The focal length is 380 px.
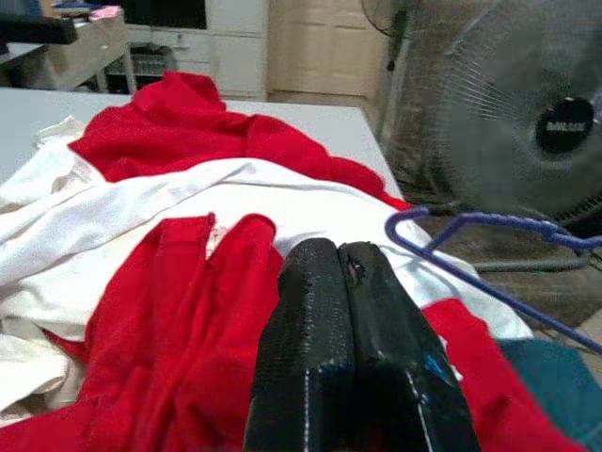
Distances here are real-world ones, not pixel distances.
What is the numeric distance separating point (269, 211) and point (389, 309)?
0.23 m

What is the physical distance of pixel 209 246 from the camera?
0.731 ft

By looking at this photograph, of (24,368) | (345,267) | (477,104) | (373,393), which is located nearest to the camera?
(373,393)

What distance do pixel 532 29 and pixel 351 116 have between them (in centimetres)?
31.9

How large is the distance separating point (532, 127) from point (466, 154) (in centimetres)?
12.4

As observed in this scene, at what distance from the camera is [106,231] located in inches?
10.60

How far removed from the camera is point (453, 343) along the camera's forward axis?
187 millimetres

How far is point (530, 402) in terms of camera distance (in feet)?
0.56

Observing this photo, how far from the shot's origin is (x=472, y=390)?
0.17m

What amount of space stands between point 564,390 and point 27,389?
0.29 m

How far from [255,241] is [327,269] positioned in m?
0.14

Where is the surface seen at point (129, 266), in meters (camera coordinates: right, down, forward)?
(-0.115, 0.026, 0.250)

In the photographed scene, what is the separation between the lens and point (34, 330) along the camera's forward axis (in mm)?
240

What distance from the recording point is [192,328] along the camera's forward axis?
7.27 inches

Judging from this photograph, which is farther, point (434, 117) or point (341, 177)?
point (434, 117)

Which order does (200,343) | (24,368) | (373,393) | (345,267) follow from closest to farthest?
(373,393) < (345,267) < (200,343) < (24,368)

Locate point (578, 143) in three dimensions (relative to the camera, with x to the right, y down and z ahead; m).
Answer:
(0.503, -0.154, 0.694)

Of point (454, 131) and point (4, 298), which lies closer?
point (4, 298)

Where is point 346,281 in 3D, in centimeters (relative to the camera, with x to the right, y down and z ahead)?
(0.8, 1.1, 7.6)

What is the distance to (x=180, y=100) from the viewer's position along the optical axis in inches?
18.65

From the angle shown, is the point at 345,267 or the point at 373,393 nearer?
the point at 373,393

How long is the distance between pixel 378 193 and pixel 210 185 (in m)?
0.20

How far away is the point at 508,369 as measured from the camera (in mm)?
178
